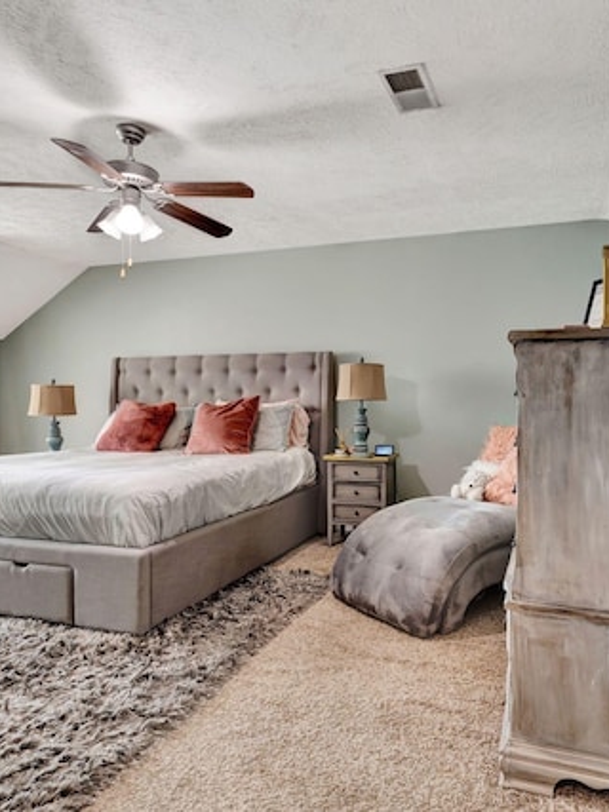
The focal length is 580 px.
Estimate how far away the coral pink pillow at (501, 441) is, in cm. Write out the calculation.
Endpoints: (479, 458), (516, 426)
Actual span ≈ 31.0 cm
Span in pixels = √((516 − 479)² + (458 − 426)²) = 49 px
Depth = focal length × actual span / span in pixels = 580 × 31.0 / 49 = 366.9 cm
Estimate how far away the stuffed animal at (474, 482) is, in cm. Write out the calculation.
Endpoints: (485, 460), (464, 499)
Actual span ≈ 27.1 cm
Span in pixels = √((485 − 464)² + (499 − 460)²) = 44 px
Depth = focal length × actual span / span in pixels = 580 × 27.1 / 44 = 357.2 cm
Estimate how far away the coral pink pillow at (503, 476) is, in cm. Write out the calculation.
Endpoints: (514, 446), (512, 505)
Actual span ≈ 33.9 cm
Span in pixels = √((514 − 512)² + (505 − 446)²) = 59 px
Depth = focal length × actual span / span in pixels = 580 × 33.9 / 59 = 333.3 cm
